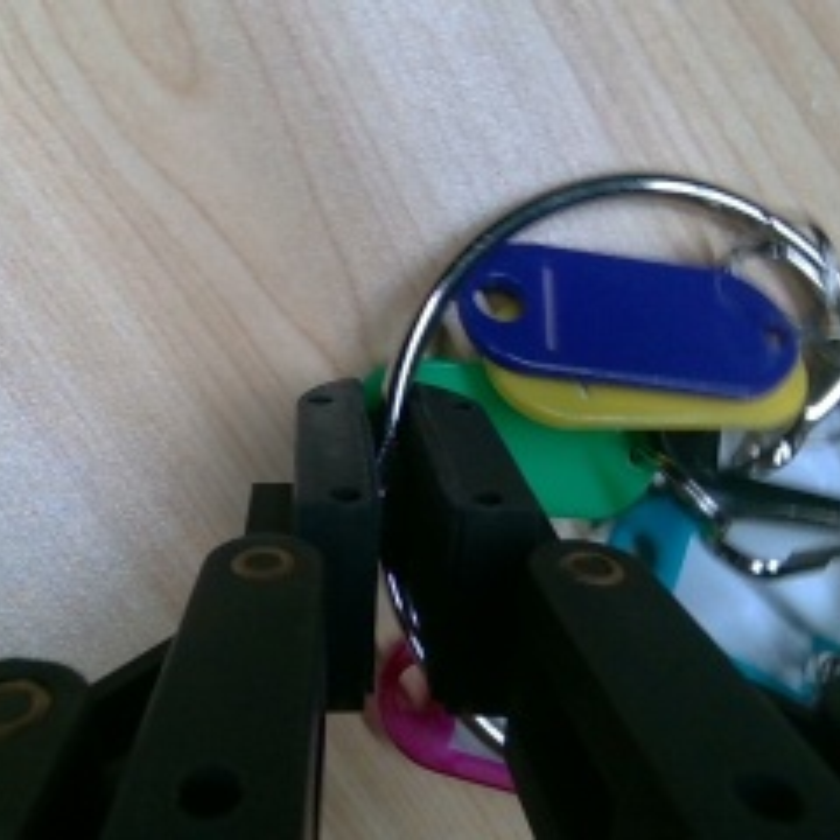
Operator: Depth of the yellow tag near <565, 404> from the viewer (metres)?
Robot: 0.103 m.
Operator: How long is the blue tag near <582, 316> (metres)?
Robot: 0.048 m.
